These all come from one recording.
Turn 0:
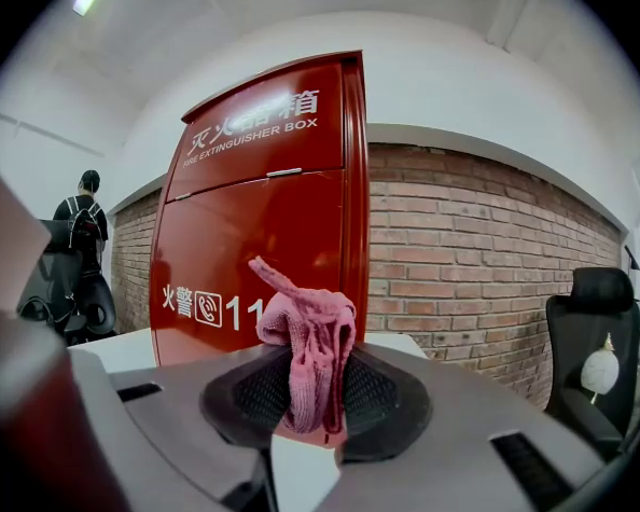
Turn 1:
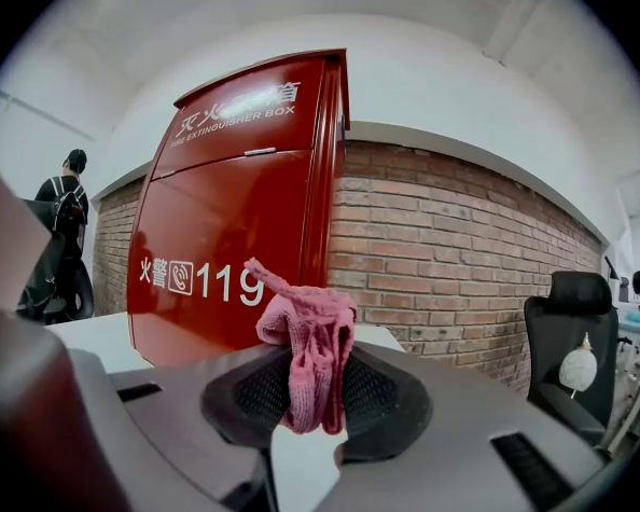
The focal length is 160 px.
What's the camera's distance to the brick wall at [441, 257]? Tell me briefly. About 20.5 inches.
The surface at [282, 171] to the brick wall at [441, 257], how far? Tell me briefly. Roughly 24.2 inches in a straight line.
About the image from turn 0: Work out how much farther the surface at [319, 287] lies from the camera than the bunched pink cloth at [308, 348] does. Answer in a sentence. The surface at [319, 287] is 2.0 inches farther back.
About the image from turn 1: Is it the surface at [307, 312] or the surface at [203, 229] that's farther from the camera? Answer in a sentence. The surface at [203, 229] is the farther one.
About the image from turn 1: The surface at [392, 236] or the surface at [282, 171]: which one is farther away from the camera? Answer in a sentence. The farther one is the surface at [392, 236].
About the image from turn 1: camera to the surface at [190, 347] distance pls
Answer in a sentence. The camera is 5.8 inches from the surface at [190, 347].
